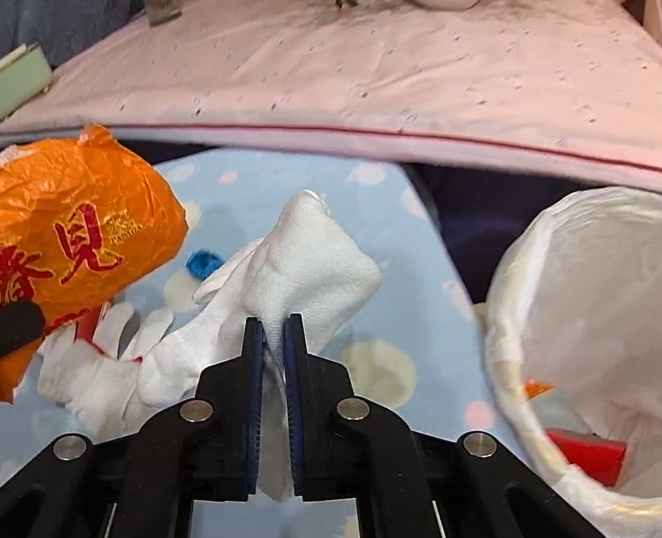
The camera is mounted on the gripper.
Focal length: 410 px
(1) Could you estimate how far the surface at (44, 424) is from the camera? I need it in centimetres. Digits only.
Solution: 24.0
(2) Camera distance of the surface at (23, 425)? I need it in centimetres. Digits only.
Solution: 23.8
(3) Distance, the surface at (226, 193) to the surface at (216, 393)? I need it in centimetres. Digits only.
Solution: 32.4
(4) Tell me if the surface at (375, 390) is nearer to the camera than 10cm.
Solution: no
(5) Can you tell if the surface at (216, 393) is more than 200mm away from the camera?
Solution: no
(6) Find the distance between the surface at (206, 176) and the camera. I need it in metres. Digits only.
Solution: 0.411
